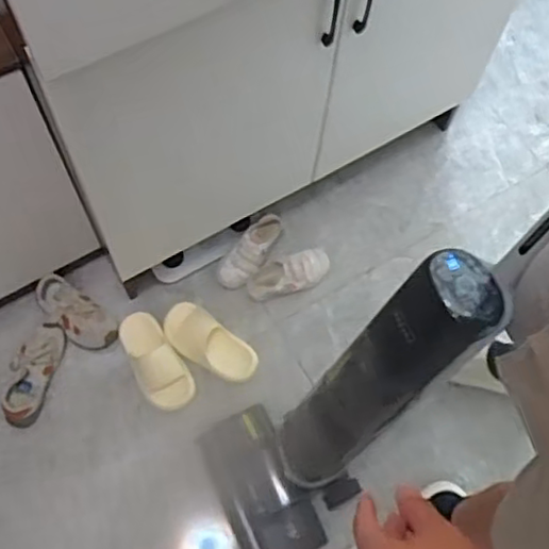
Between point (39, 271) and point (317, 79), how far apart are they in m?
0.76

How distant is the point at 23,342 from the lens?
4.948ft

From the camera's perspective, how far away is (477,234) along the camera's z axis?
5.378 feet

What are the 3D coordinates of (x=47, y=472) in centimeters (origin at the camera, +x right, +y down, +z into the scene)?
(-45.7, 38.9, 144.1)

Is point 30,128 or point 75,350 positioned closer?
point 30,128

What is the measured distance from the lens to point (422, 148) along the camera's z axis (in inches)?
66.95

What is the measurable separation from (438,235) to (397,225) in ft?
0.33

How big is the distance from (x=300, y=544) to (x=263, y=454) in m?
0.16

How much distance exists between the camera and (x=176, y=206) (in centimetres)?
127.2

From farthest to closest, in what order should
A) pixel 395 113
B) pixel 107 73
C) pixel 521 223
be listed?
1. pixel 521 223
2. pixel 395 113
3. pixel 107 73

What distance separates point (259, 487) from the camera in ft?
4.35

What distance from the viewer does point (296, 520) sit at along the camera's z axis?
132.5 centimetres

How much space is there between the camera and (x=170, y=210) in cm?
126.6

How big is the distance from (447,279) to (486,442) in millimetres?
643

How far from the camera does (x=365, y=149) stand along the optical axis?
1.47 meters

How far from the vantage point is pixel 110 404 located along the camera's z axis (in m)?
1.47

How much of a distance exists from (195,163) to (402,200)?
0.66 m

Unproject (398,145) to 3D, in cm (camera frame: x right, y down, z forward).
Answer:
(31.1, -32.6, 167.3)

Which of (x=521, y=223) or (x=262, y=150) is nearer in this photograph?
(x=262, y=150)

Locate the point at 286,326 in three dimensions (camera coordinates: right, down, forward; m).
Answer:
(0.026, 0.106, 1.521)

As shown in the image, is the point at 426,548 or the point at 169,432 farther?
the point at 169,432

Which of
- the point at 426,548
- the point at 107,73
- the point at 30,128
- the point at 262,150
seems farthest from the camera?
the point at 262,150

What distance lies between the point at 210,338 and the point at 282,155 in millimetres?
431
